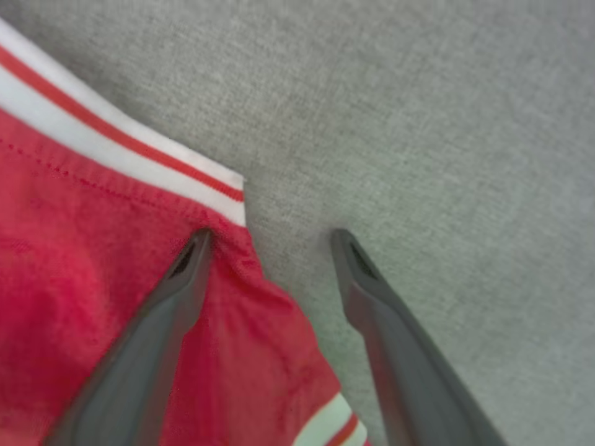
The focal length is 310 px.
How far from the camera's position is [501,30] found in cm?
9.2

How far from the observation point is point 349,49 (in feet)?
0.279

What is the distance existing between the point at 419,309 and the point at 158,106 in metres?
0.109

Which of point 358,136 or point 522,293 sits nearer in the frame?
point 358,136

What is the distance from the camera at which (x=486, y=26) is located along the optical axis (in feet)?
0.300

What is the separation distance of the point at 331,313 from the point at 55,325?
92 millimetres

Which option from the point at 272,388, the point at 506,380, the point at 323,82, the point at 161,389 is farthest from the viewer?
the point at 506,380

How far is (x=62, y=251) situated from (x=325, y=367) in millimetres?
95

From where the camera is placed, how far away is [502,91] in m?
0.097

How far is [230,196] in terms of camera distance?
0.088 m

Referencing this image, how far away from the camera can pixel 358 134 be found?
92 millimetres

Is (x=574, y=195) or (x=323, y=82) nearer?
(x=323, y=82)

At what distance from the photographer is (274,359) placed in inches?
4.12

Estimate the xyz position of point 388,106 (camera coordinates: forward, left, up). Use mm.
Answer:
(91, -27, 34)

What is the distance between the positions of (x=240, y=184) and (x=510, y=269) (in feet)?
0.334

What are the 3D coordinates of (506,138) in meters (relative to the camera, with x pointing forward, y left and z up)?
(0.101, -0.066, 0.027)

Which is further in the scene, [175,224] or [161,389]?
[175,224]

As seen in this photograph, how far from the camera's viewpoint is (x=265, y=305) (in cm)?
9.8

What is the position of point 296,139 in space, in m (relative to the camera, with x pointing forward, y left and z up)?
(0.089, 0.000, 0.025)

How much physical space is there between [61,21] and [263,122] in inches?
2.30

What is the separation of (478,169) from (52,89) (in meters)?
0.128

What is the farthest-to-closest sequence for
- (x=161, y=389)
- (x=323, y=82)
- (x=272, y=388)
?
(x=272, y=388) > (x=323, y=82) > (x=161, y=389)

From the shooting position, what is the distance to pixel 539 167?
107 mm
